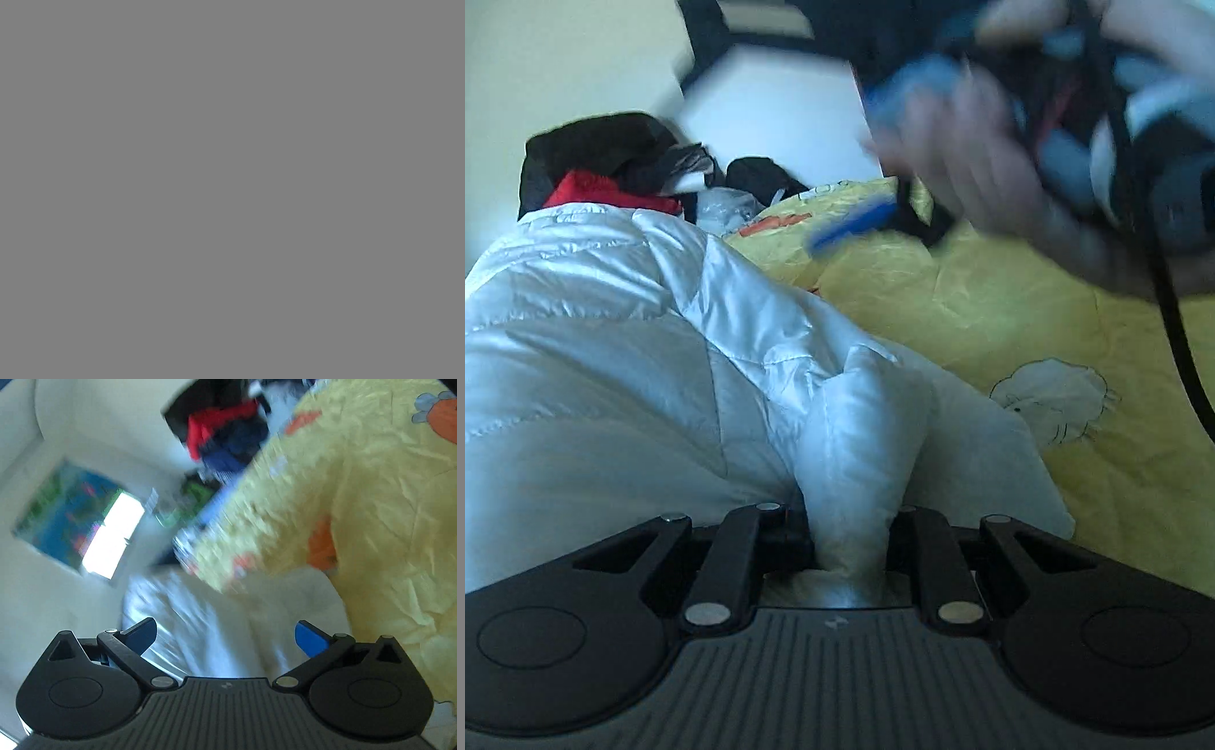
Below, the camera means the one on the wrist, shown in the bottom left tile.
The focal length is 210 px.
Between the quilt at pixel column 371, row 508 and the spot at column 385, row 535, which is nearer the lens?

the spot at column 385, row 535

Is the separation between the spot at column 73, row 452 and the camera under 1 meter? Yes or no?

no

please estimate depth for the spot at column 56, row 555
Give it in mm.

1822 millimeters

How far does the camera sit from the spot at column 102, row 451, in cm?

230.5 centimeters

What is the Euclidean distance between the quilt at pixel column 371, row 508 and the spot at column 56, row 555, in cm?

261.1 centimeters

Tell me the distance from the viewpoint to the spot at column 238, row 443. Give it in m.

1.271 meters

